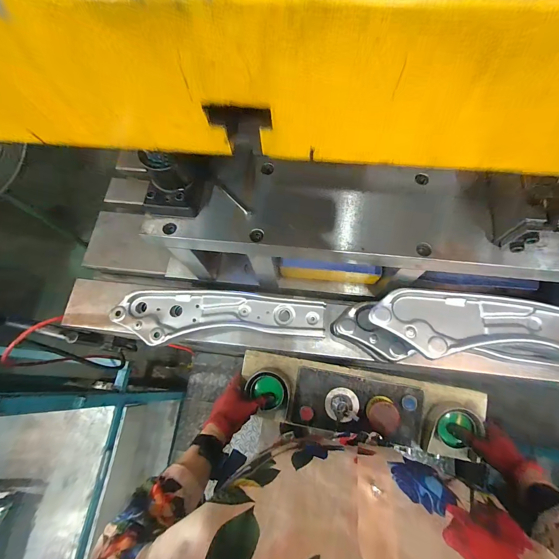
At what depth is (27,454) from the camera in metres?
0.837

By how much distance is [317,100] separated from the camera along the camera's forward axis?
161 mm

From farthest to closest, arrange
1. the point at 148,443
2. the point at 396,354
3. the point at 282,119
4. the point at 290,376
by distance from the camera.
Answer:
1. the point at 148,443
2. the point at 290,376
3. the point at 396,354
4. the point at 282,119

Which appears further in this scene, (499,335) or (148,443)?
(148,443)

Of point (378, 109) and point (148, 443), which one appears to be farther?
point (148, 443)

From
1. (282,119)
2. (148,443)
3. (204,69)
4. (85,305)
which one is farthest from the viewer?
(148,443)

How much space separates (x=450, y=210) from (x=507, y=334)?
0.243 metres

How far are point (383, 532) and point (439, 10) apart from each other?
297mm

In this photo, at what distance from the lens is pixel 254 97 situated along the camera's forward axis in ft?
0.545

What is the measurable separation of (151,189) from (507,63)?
0.424m

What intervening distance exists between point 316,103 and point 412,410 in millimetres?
581

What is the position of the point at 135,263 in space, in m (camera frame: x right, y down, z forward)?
(-0.322, -0.034, 0.661)

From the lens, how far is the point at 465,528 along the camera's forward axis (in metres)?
0.202

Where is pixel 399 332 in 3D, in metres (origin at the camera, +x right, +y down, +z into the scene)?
(0.199, 0.088, 0.468)

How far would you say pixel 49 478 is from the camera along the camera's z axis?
84.4 centimetres

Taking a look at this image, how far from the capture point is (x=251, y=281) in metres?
0.629

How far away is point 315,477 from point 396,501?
0.220 feet

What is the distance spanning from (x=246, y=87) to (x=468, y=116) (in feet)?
0.399

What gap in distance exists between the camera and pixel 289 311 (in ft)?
1.945

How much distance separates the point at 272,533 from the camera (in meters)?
0.204

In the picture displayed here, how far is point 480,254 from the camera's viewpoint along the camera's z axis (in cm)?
42.9

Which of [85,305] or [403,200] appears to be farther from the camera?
[85,305]

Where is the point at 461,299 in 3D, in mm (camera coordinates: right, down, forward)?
(319, 37, 494)
